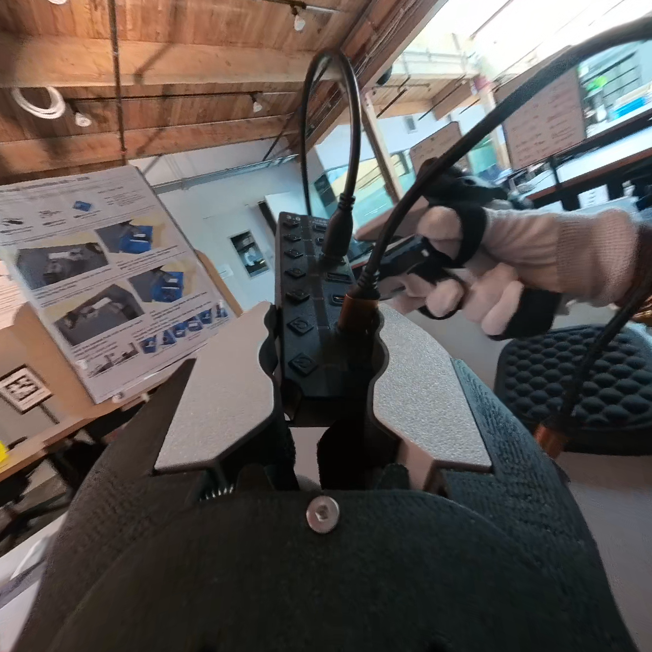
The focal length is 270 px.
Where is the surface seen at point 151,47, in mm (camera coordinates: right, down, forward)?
(-1680, -2682, 2630)

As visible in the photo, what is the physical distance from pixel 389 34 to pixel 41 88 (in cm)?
390.8

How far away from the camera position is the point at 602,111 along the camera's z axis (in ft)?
11.749

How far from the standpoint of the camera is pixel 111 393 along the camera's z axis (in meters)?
0.479

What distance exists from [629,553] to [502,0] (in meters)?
7.108

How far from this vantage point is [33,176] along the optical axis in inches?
139.76

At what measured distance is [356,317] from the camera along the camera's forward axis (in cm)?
12.6

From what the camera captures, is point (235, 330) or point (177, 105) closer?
point (235, 330)

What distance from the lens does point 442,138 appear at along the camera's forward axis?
131.8 centimetres

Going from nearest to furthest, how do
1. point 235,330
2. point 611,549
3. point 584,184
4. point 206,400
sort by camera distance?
point 206,400
point 235,330
point 611,549
point 584,184

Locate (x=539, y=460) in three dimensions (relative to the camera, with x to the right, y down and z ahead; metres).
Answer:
(0.048, 0.030, 0.062)

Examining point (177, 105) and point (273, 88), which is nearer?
point (177, 105)

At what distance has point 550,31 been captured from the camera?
431.4cm

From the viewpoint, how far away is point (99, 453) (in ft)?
5.561

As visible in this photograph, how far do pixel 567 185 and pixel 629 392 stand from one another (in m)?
1.534

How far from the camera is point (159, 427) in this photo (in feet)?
0.228

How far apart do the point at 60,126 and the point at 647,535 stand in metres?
4.843
